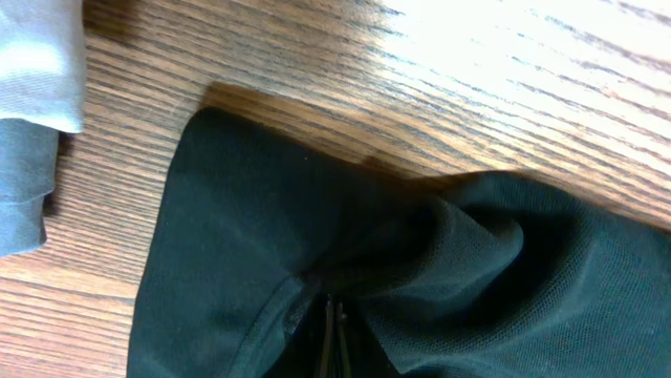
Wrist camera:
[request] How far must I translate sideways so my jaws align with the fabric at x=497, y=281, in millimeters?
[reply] 60 right
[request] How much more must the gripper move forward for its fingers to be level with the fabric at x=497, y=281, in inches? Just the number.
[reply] 1.1
